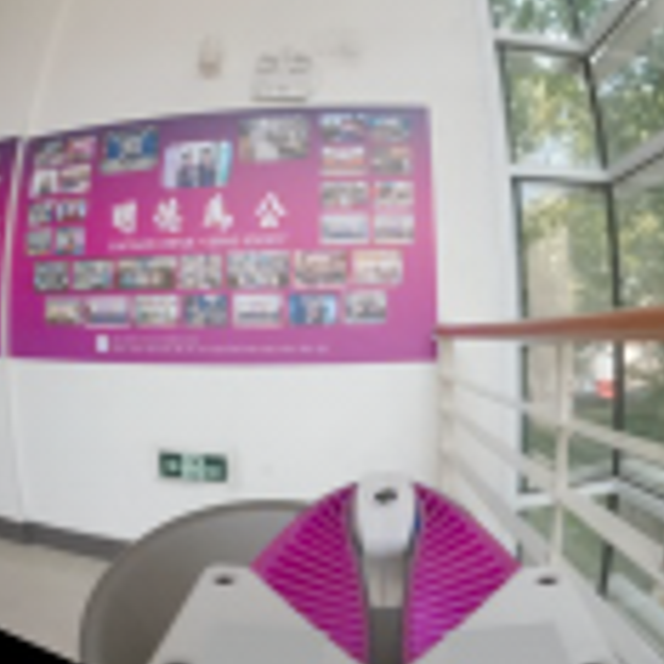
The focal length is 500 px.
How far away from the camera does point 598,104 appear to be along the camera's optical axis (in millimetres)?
2194

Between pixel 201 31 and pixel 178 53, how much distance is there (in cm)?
17.0

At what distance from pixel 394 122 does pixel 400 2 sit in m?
0.73

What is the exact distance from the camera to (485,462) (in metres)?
2.09

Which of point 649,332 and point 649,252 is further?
point 649,252

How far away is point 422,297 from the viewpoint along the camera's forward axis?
2148mm

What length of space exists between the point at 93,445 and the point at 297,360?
1.12 metres

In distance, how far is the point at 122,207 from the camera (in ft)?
7.09

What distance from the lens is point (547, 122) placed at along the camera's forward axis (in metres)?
2.24

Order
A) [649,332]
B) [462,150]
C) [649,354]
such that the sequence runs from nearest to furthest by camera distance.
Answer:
[649,332] < [649,354] < [462,150]

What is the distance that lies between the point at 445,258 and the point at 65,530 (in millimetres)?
2383

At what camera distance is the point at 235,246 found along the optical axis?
2164 millimetres

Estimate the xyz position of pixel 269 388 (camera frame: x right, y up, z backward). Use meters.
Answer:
(-0.277, -0.250, -2.170)

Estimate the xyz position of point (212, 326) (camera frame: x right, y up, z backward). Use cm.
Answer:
(-53.3, 2.1, -217.4)

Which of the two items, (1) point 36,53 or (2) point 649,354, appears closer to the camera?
(2) point 649,354

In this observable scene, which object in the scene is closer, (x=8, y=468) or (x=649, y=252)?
(x=649, y=252)

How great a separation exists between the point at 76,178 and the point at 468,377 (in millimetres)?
2120

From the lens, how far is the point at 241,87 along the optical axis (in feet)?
7.07

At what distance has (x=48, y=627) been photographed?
147.8cm

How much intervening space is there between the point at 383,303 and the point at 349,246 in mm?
290

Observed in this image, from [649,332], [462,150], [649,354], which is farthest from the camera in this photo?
[462,150]

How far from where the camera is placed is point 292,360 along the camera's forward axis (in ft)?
7.11

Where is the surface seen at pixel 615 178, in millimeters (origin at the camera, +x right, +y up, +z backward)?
(1413, 761, -2116)
